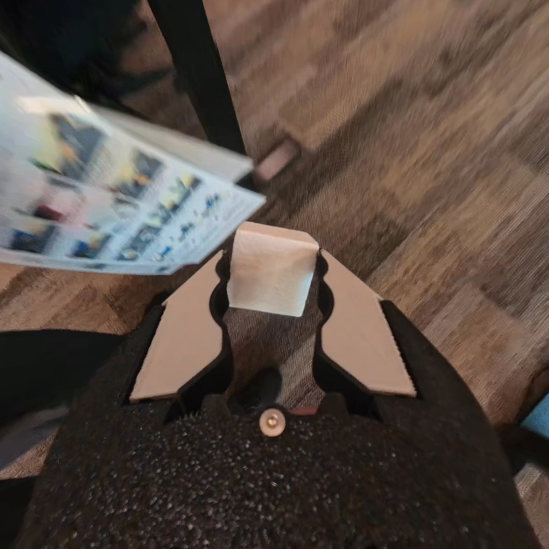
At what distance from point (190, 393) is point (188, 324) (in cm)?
2.5

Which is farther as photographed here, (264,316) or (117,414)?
(264,316)

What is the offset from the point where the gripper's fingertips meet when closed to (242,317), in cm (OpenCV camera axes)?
(-11.8, 17.2, 69.8)

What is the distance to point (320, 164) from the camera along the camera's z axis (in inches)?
36.97

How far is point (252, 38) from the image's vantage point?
3.524 ft

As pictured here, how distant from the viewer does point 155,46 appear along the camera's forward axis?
3.561ft

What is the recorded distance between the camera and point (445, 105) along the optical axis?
0.95 m

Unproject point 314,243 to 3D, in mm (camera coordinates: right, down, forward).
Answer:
(24, -18, 137)

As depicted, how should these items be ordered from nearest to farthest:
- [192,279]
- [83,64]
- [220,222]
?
[192,279]
[220,222]
[83,64]

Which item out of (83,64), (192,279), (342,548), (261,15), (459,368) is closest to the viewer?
(342,548)

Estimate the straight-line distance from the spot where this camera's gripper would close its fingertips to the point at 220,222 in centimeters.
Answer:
42.2

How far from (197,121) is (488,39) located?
4.263 ft

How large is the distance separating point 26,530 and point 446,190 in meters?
1.16

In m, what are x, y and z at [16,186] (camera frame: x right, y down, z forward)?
(-0.309, -0.105, 0.276)

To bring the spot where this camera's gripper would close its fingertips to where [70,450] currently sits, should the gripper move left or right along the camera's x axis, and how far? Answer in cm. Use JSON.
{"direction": "left", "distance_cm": 4.4}

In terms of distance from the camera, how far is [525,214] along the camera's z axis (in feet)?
2.77

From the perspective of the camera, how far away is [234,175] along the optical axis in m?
0.41

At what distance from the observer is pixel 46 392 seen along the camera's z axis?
338 millimetres

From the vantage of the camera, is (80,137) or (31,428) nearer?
(80,137)

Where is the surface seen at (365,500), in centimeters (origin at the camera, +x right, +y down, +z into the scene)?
(1.6, 4.0, 4.1)

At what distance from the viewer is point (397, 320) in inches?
3.32

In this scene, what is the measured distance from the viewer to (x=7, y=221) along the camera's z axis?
0.30m

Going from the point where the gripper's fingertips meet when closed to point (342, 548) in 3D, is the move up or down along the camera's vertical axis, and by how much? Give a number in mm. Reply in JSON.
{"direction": "down", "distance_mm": 57}

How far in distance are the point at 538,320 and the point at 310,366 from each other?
783 mm

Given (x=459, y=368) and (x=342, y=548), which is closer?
(x=342, y=548)

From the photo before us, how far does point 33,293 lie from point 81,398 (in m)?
1.26

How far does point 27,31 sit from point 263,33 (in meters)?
0.98
